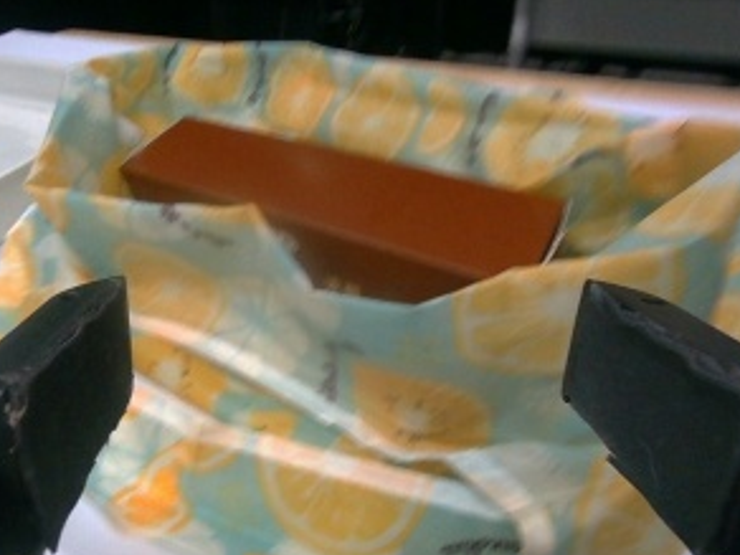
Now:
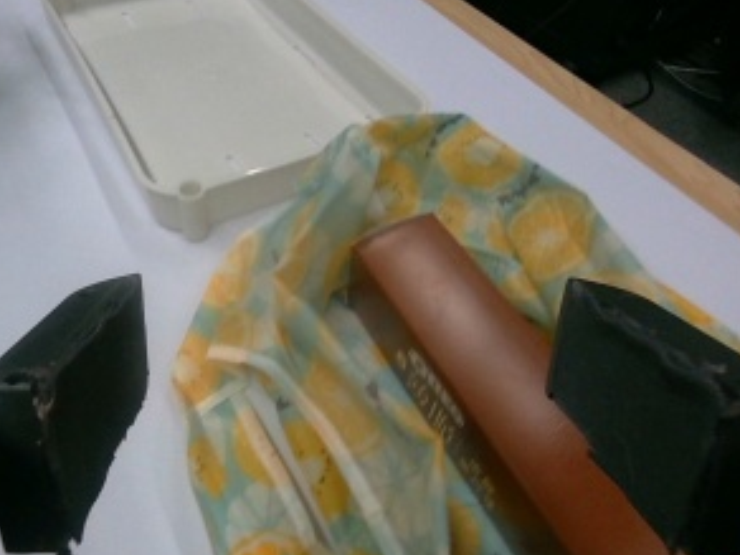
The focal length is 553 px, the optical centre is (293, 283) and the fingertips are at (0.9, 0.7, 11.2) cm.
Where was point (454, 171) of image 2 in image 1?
[195, 93]
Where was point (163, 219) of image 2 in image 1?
out of view
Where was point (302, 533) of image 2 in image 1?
[186, 426]
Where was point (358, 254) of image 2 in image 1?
[128, 172]
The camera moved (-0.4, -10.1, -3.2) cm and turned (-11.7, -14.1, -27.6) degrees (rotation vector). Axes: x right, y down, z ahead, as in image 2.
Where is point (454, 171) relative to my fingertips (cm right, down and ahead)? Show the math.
Same point in image 1: (195, 93)
Lens distortion: small
With the camera's turn undone = (195, 93) rotated by (11.7, 14.1, 27.6) degrees = (463, -37)
Disparity in y = -37 - 171 = -208 px
Pixels from centre = -37 - 283 = -320 px
Depth = (focal length · move down - pixels from centre · move ahead) / disparity = (553 · (-10.1) - (-320) · (-3.2)) / (-208) = (-5585.3 - 1024) / (-208) = -6609.3 / (-208) = 31.8 cm
Right of the camera = (x - centre x) · depth / focal length = (454 - 293) · 31.8 / 553 = 9.3 cm
Down from the camera = (y - centre y) · depth / focal length = (171 - 283) · 31.8 / 553 = -6.4 cm
Offset = (right, down, depth) - fingertips = (9.3, -6.4, 31.8) - (0.9, 0.7, 11.2) = (8.4, -7.1, 20.6) cm
Is that point where the fingertips would close? no
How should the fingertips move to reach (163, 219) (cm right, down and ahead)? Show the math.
Same point in image 1: out of view, so can't triangulate
Depth by eye ≈ 33.9 cm
Right of the camera = (x - centre x) · depth / focal length = (163 - 293) · 33.9 / 553 = -8.0 cm
Down from the camera = (y - centre y) · depth / focal length = (219 - 283) · 33.9 / 553 = -3.9 cm
Offset = (right, down, depth) - fingertips = (-8.0, -3.9, 33.9) - (0.9, 0.7, 11.2) = (-8.9, -4.6, 22.7) cm
Is that point where the fingertips would close? no
